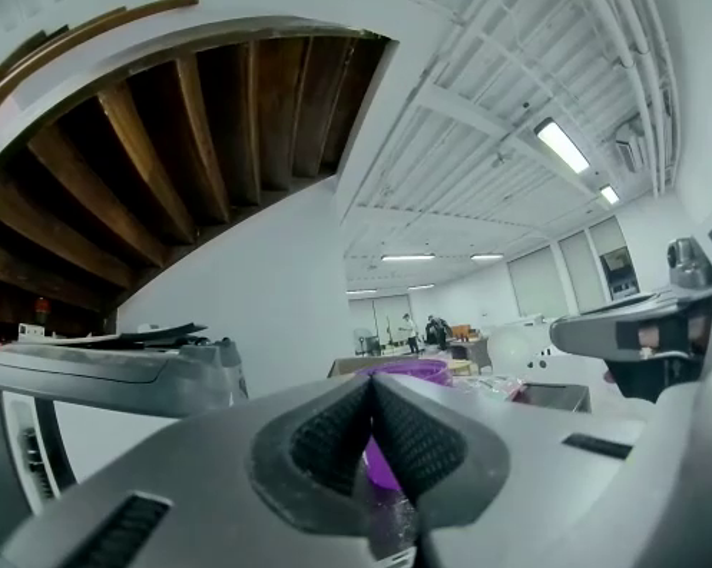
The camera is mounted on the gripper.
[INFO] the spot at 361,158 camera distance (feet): 5.1
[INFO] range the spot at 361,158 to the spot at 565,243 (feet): 17.7
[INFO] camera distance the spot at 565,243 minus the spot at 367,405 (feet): 12.1
